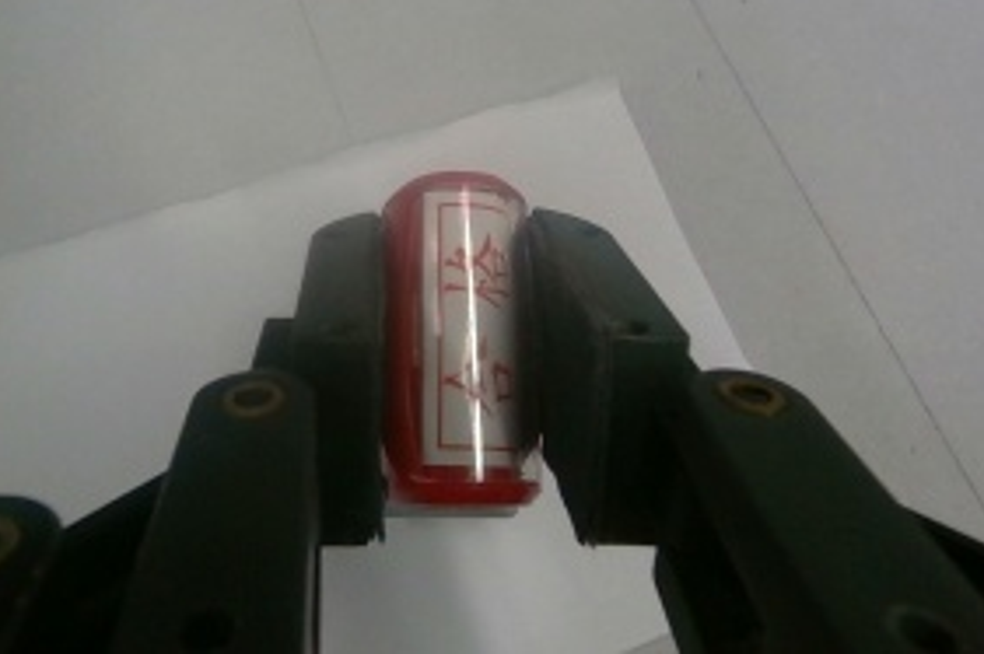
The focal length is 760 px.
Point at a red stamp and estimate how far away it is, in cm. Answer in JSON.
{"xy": [453, 330], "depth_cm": 9.4}
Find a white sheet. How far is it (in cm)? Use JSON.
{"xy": [155, 302], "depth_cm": 15.3}
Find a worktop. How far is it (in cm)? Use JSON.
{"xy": [873, 26], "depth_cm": 18.5}
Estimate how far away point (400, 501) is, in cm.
9.1
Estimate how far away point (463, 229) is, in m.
0.10
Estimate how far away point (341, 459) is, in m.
0.08
